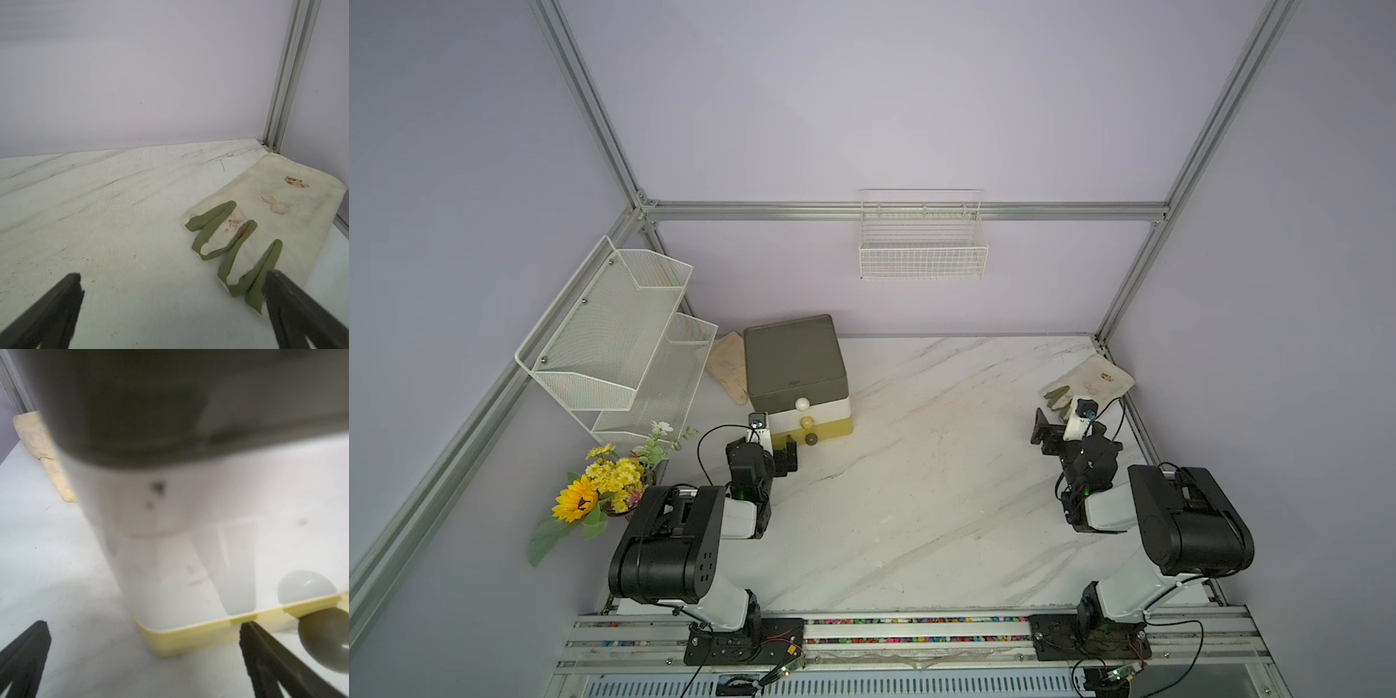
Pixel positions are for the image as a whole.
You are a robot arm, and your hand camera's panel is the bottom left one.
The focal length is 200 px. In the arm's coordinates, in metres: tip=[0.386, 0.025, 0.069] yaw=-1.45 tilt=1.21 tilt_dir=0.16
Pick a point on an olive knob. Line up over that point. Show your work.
Olive knob: pixel (336, 642)
Spot straight below the gripper: (153, 653)
Gap right in the image ≈ 0.088 m
Gap up in the image ≈ -0.005 m (as if seen from straight overhead; perspective puts the point's pixel above the landing spot)
Image right, in the arm's axes = (cos(yaw), sin(yaw)) = (cos(-1.45), sin(-1.45)) = (0.121, -0.993)
Image up, in the arm's axes = (-sin(yaw), cos(yaw)) = (0.993, 0.121)
Move = gap right × image right + gap up × image up = 0.088 × (0.121, -0.993) + (-0.005) × (0.993, 0.121) = (0.006, -0.088) m
New position = tip + move = (0.386, 0.025) + (0.006, -0.088) = (0.392, -0.063) m
Length of the move = √(0.006² + (-0.088)²) = 0.088 m
Lined up to begin with (within 0.02 m)? 0.088 ≥ 0.02, so no
